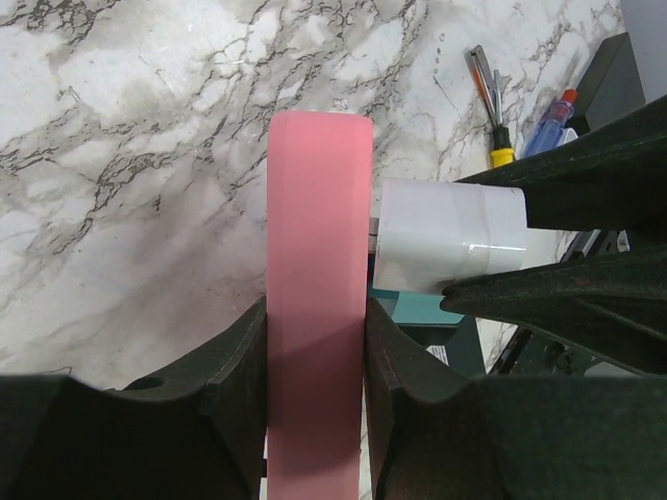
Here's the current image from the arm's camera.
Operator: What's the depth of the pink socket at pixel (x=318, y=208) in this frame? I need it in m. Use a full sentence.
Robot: Seen from the camera, the pink socket at pixel (x=318, y=208) lies at a depth of 0.117 m.
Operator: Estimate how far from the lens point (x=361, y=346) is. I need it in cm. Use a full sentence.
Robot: The estimated depth of point (x=361, y=346) from the camera is 12.2 cm.
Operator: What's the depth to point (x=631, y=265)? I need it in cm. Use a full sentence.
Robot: Looking through the camera, point (x=631, y=265) is about 10.3 cm away.
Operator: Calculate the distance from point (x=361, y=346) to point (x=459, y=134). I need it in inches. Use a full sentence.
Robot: The straight-line distance between point (x=361, y=346) and point (x=459, y=134) is 10.4 in.
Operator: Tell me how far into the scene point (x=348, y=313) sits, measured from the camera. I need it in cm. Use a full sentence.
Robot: From the viewpoint of this photo, point (x=348, y=313) is 12.0 cm away.
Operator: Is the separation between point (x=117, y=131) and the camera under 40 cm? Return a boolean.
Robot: True
